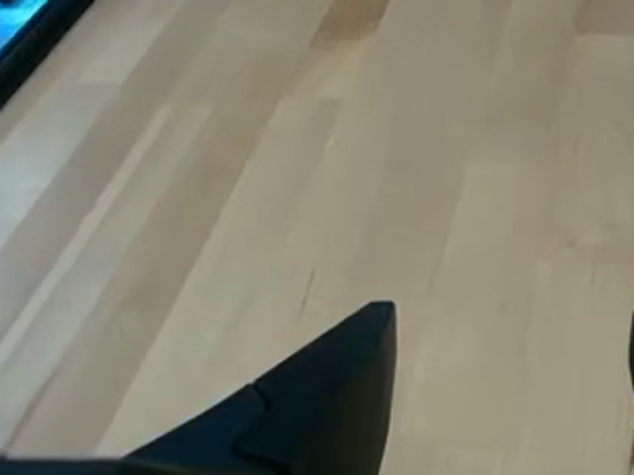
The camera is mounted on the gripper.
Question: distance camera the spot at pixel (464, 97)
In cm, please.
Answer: 39.5 centimetres.

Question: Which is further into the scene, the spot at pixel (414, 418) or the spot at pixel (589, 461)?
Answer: The spot at pixel (414, 418).

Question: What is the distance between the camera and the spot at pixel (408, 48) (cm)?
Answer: 44.3 centimetres.

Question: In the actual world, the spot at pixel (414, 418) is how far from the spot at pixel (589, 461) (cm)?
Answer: 7.5 centimetres.

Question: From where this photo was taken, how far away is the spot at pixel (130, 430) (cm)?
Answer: 33.6 centimetres.

